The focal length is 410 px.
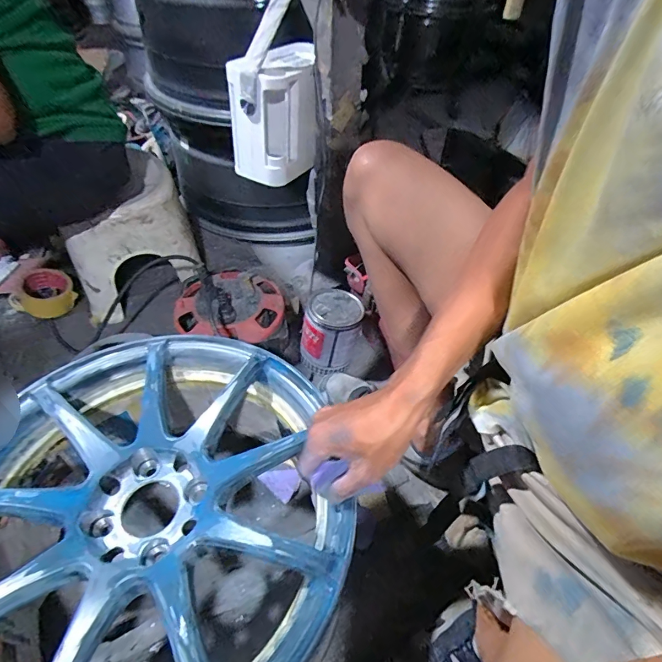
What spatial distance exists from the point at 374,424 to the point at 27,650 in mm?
480

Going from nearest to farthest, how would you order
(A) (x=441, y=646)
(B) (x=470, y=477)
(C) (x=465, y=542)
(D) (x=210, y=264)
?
(B) (x=470, y=477)
(A) (x=441, y=646)
(C) (x=465, y=542)
(D) (x=210, y=264)

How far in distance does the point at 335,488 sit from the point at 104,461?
0.861ft

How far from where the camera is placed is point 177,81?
79.7 centimetres

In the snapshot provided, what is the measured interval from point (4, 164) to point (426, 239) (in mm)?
541

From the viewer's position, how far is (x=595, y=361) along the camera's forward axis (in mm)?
207

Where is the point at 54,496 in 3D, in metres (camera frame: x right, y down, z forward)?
(-0.286, 0.171, 0.426)

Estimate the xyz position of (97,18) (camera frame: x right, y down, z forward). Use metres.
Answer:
(-0.953, -1.274, 1.682)

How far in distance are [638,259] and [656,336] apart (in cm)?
3.7

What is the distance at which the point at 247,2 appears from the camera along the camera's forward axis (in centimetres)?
71.0

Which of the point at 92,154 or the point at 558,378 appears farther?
the point at 92,154

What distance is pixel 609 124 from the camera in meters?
0.198

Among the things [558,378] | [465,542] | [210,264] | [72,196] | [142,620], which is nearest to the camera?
[558,378]

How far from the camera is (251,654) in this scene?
0.480 m

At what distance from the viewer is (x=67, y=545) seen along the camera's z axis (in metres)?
0.400

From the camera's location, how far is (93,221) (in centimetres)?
69.8

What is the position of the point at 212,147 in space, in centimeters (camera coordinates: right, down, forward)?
(-25.7, -39.7, 89.2)

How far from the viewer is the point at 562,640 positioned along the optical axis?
0.845 feet

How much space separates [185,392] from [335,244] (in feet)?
1.413

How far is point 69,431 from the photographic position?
46.8 cm

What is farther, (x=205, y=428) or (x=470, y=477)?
(x=205, y=428)

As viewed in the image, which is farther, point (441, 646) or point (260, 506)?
point (260, 506)

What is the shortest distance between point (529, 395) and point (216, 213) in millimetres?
925
